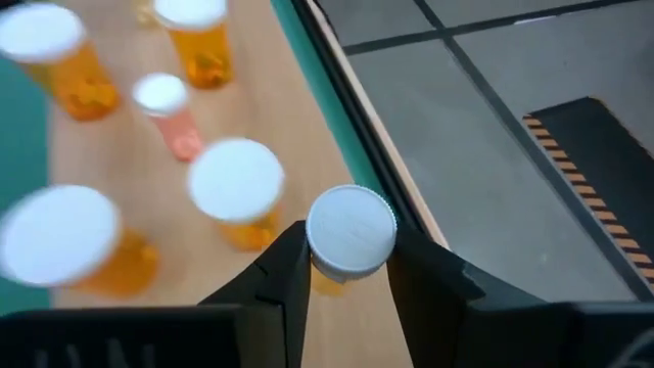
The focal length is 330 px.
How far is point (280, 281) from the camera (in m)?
0.066
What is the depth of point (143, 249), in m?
0.192
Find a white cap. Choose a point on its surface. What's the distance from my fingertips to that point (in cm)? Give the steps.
Where the fingertips would meet: pixel (357, 240), depth ≈ 10.9 cm
White cap: pixel (351, 230), depth ≈ 9.4 cm
Forward = object depth - fingertip depth = 9.4 - 10.9 = -1.5 cm
Right of the fingertips ≈ -0.3 cm
Down from the fingertips ≈ -0.5 cm
Straight-line distance = √(forward² + right² + down²) = √((-1.5)² + (-0.3)² + (-0.5)²) = 1.6 cm
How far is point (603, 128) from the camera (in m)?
1.564
